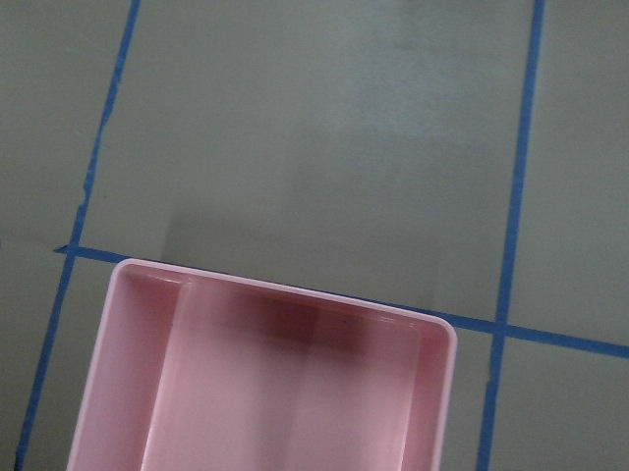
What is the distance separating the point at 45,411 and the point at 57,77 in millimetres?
337

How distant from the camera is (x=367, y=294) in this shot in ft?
1.343

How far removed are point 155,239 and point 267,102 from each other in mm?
173

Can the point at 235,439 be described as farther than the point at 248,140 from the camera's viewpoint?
No

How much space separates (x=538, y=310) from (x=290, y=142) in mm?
271

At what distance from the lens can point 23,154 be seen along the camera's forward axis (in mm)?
467

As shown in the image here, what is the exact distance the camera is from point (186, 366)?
41.3cm

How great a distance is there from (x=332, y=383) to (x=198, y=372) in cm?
12.2

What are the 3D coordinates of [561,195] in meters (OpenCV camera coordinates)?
(0.220, -0.034, 0.406)

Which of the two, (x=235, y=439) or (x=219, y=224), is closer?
(x=235, y=439)

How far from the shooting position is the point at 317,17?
0.457 meters

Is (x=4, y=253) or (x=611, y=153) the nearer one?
(x=611, y=153)

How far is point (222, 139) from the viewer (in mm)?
447

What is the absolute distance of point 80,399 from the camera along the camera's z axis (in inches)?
16.52

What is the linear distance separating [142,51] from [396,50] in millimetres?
260

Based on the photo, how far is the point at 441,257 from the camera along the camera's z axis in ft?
1.340

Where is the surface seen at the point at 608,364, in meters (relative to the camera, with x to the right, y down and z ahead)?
(0.247, 0.110, 0.381)

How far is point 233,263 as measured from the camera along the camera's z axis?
1.398 feet

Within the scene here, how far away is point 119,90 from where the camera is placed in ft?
1.532

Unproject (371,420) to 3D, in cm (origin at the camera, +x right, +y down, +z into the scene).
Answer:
(4.8, 16.1, 39.1)

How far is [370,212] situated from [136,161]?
9.34 inches
